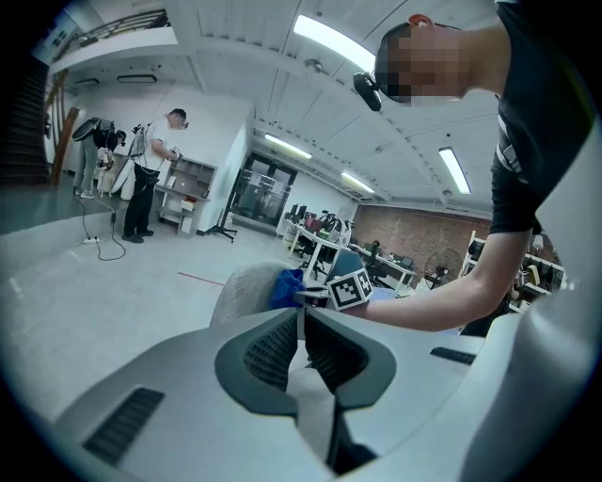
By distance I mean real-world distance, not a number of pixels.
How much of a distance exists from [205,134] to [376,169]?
4122mm

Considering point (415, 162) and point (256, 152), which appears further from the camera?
point (256, 152)

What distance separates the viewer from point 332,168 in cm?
435.6

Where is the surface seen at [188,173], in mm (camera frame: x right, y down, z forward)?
(-2070, -1188, 2101)

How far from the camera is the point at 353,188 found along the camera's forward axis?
4668mm

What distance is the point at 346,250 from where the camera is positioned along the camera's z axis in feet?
4.204

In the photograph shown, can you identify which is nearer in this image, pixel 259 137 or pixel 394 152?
pixel 394 152

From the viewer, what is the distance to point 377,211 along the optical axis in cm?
495.9

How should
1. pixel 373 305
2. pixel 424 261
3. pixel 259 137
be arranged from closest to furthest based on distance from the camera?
pixel 373 305, pixel 424 261, pixel 259 137

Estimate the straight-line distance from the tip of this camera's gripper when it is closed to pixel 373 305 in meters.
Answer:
0.231

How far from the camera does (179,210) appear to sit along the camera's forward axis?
7.255ft

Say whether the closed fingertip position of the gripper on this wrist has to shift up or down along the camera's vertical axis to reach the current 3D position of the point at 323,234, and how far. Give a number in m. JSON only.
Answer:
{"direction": "up", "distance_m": 0.099}

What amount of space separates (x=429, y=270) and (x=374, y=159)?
3168 millimetres

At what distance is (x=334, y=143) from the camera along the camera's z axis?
3040 millimetres

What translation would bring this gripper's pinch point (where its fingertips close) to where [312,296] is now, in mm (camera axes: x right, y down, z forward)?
(22, 87, 215)

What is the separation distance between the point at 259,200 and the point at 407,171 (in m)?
4.414

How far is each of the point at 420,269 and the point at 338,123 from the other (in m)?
4.056

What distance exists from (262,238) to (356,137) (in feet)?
11.695

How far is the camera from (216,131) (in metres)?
2.105

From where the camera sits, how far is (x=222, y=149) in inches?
88.27

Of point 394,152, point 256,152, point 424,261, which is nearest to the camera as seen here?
point 394,152

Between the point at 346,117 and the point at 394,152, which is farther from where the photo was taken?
the point at 394,152

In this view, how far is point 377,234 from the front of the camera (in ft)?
15.434

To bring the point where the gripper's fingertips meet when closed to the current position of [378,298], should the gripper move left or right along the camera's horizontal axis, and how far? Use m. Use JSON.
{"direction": "right", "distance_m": 0.473}

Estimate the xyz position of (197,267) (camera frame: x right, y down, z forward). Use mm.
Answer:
(-1251, 366, 1482)

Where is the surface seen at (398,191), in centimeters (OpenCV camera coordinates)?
(319.0, -150.4, 397.6)

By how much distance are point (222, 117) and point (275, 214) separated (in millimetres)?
3290
